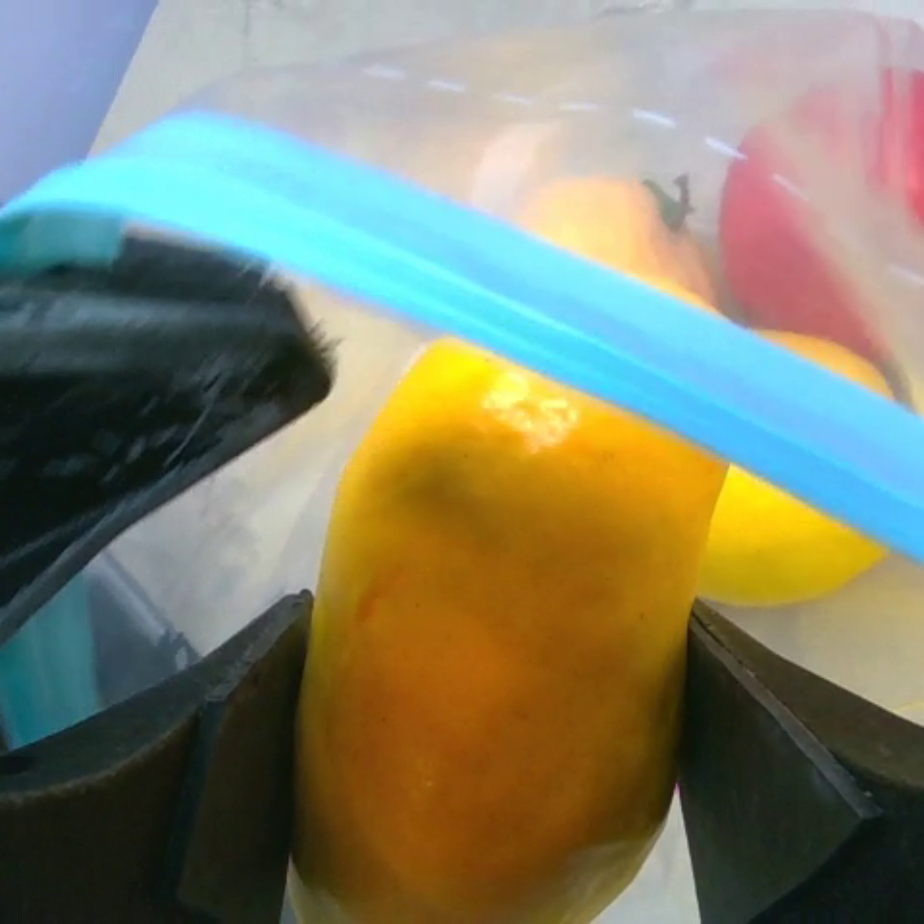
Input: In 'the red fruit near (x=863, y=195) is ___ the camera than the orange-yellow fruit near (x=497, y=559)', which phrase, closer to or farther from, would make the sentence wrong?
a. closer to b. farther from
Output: a. closer to
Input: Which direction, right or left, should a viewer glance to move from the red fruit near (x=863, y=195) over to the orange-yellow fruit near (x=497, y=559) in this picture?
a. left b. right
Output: a. left
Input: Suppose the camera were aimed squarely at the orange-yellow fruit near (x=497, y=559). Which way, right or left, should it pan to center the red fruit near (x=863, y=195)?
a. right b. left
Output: a. right
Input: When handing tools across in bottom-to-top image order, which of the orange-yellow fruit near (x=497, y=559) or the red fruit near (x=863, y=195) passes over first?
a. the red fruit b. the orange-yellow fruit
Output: b. the orange-yellow fruit
